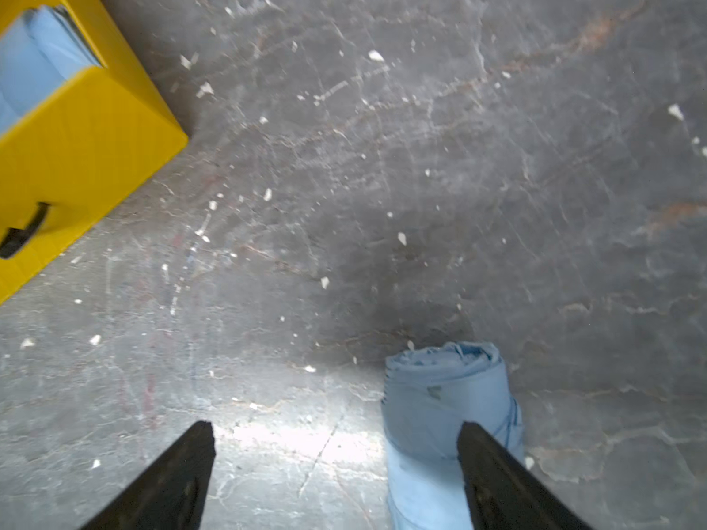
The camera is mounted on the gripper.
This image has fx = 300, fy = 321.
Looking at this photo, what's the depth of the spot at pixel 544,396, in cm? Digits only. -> 16.0
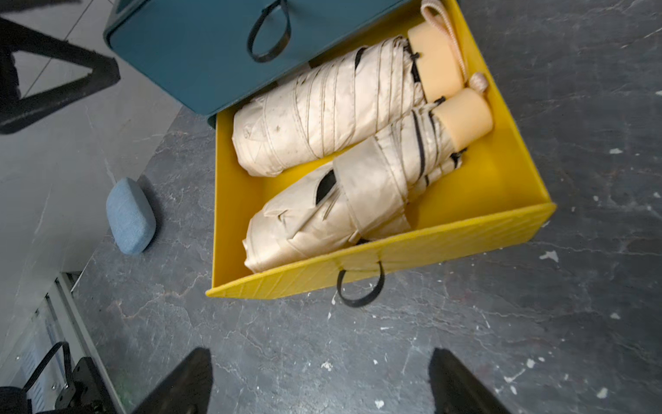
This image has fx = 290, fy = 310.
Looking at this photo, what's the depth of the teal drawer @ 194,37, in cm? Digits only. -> 16.5
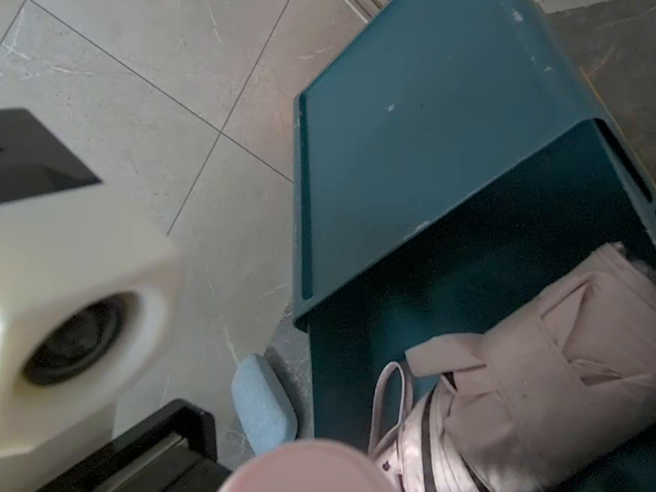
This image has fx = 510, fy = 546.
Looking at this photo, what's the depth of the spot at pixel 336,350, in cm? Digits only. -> 30.0
